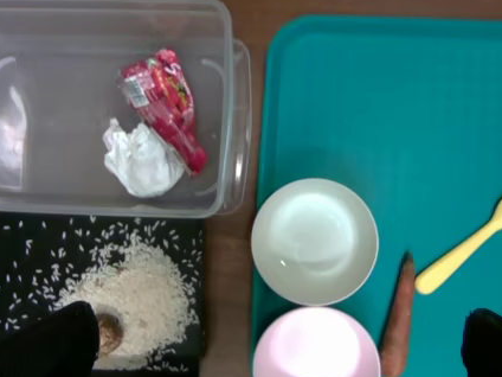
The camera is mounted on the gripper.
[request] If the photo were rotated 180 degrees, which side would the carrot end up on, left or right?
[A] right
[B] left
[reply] [B]
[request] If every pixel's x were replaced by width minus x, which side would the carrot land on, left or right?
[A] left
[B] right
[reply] [A]
